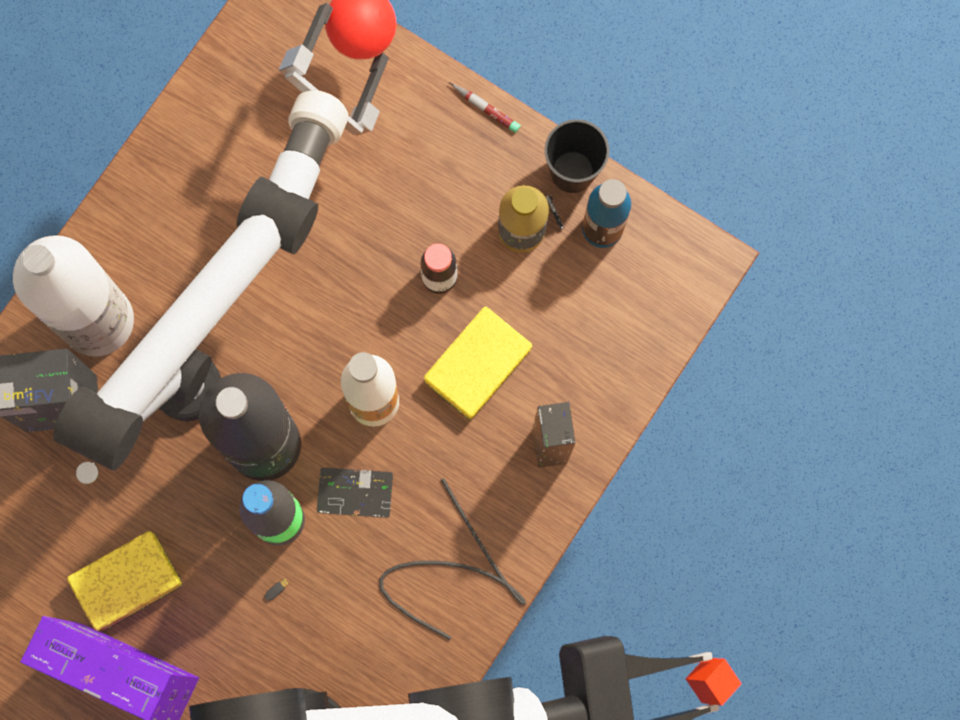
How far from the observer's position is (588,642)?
6.177 feet

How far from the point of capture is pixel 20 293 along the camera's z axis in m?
1.971

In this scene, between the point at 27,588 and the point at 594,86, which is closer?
the point at 27,588

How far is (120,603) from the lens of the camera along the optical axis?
2.115m

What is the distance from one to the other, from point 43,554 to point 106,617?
4.62 inches

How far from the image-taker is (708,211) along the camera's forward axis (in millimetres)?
2896

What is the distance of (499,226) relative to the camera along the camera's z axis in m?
2.191

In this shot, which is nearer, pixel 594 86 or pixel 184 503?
pixel 184 503

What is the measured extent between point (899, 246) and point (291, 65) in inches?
47.47

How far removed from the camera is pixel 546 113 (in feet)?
9.591

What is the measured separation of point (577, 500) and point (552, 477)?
1.57 inches

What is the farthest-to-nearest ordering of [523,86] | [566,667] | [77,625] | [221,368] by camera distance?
[523,86], [221,368], [77,625], [566,667]

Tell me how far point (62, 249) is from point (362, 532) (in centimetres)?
48.8

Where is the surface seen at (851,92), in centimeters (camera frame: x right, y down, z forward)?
(58.7, -42.3, 293.3)

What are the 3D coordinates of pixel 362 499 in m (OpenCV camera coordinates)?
(-0.138, 0.164, 2.174)

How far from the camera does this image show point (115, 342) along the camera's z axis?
2177mm

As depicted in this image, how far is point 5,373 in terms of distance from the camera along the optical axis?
2.027 meters

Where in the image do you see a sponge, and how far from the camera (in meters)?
(477, 363), 2.174 meters

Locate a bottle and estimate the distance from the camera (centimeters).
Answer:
(606, 214), 210.8 centimeters
